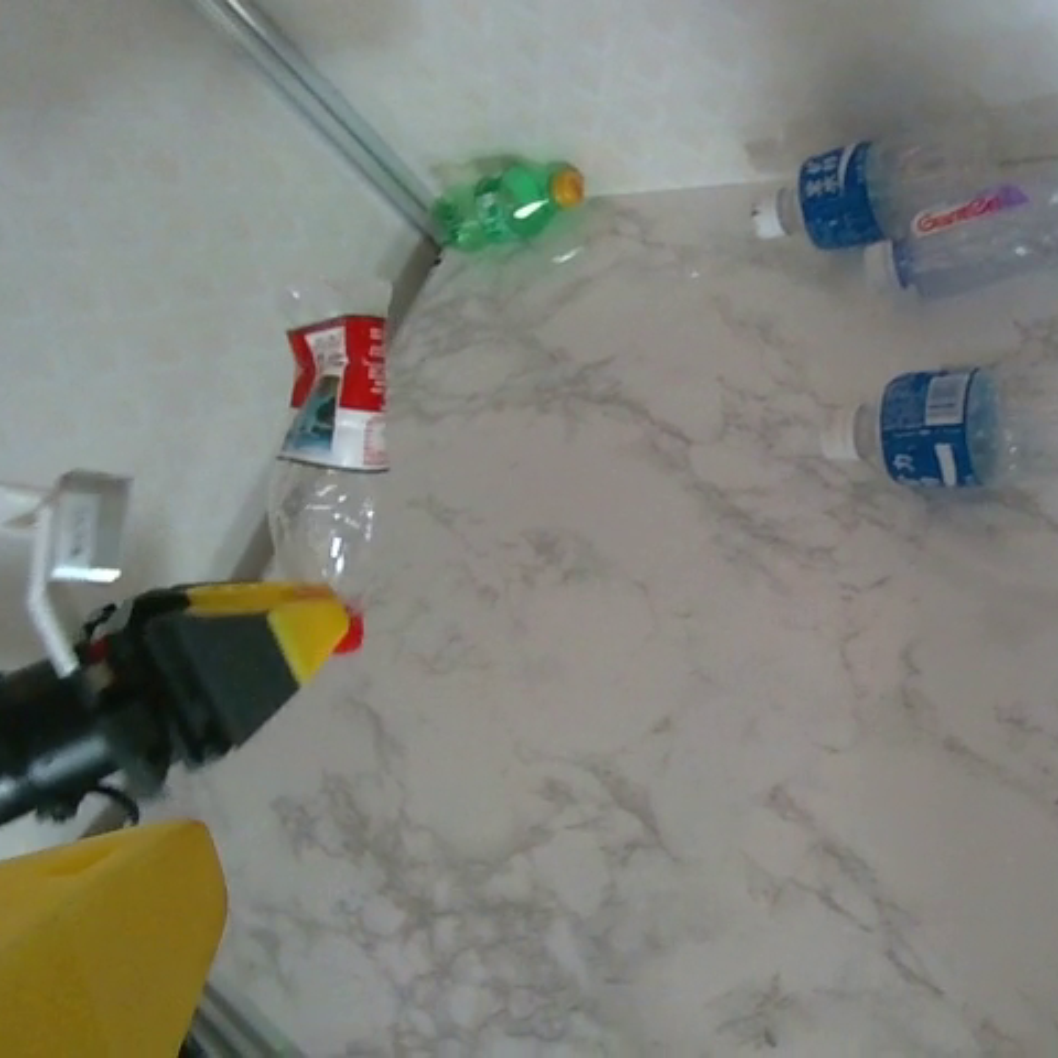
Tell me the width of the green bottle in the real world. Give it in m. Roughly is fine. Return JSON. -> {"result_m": 0.06}
